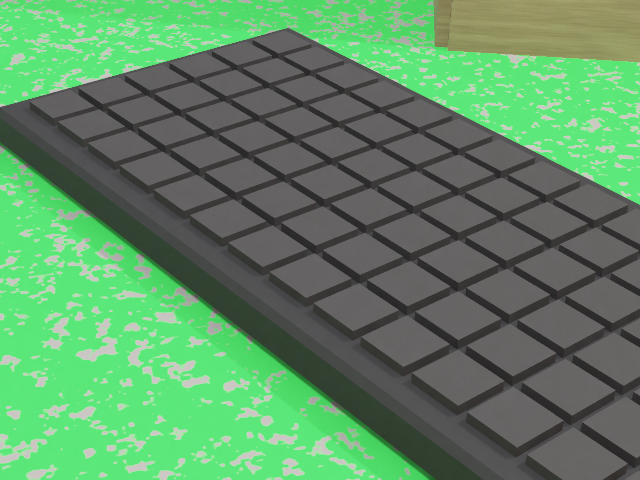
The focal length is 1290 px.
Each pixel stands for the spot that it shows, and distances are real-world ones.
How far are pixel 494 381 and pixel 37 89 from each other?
9.67 inches

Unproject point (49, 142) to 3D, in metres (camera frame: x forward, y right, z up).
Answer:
(0.421, -0.088, 0.032)

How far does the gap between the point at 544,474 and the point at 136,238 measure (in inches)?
6.05

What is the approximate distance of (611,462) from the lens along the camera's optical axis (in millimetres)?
291

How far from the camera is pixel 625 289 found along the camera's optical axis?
0.353 meters

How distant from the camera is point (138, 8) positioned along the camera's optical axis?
56.2 cm

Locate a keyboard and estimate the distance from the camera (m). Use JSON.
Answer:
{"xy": [372, 248], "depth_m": 0.366}

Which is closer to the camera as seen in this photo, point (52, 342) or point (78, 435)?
point (78, 435)

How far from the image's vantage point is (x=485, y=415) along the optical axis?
0.304 metres

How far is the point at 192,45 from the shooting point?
20.84 inches

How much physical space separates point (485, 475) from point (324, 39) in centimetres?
28.5

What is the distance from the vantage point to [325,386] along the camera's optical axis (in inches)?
13.07

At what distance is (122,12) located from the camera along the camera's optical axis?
1.829 ft

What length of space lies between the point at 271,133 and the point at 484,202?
0.078m

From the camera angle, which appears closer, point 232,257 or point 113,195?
point 232,257

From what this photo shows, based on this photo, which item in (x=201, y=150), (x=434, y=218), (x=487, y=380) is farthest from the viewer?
(x=201, y=150)

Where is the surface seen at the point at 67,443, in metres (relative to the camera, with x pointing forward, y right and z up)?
(0.316, -0.062, -0.050)

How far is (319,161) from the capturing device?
410 mm
